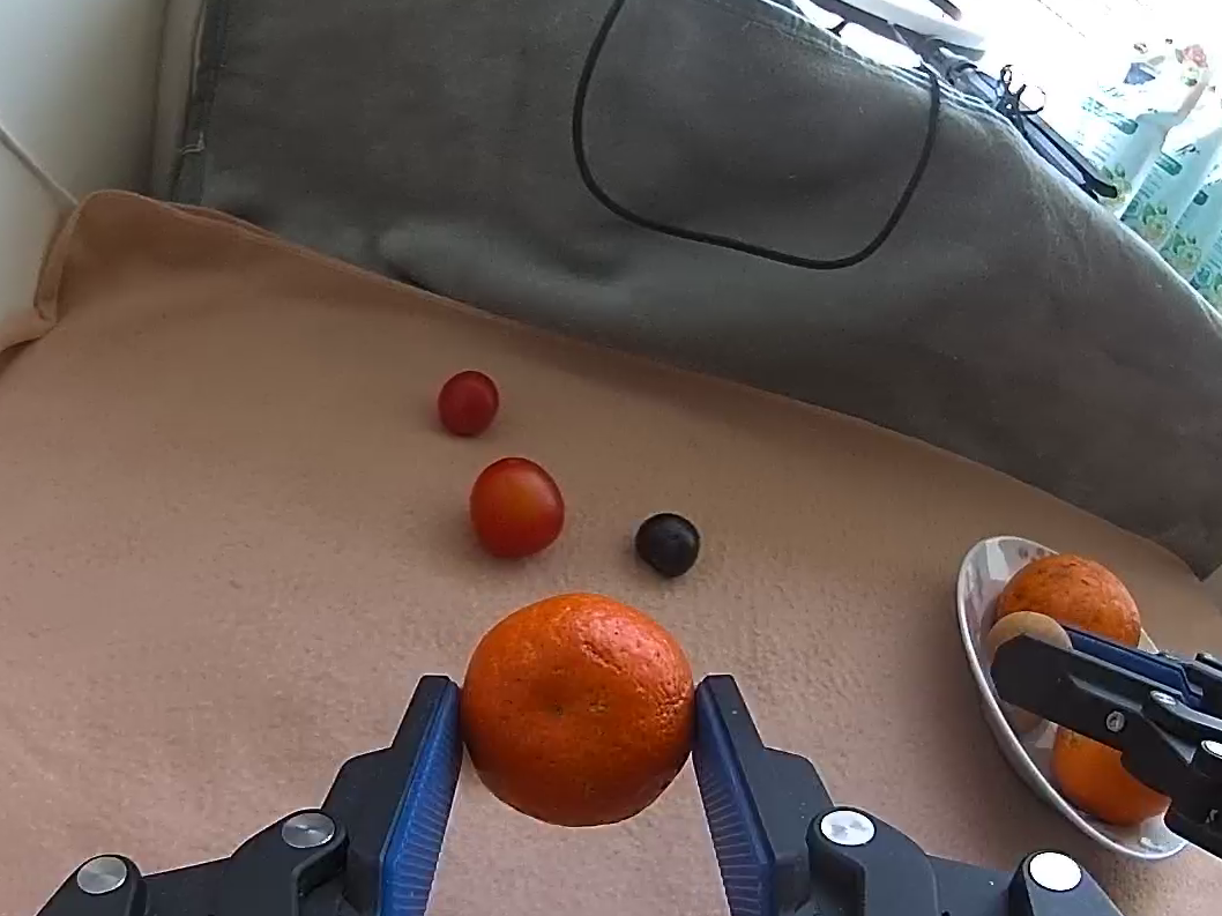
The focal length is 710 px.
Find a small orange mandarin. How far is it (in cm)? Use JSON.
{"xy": [579, 708], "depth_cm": 10.4}
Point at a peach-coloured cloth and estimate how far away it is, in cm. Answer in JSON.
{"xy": [72, 727], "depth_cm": 14.6}
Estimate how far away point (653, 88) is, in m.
0.253
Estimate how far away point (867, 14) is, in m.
0.430
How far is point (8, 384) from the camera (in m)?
0.212
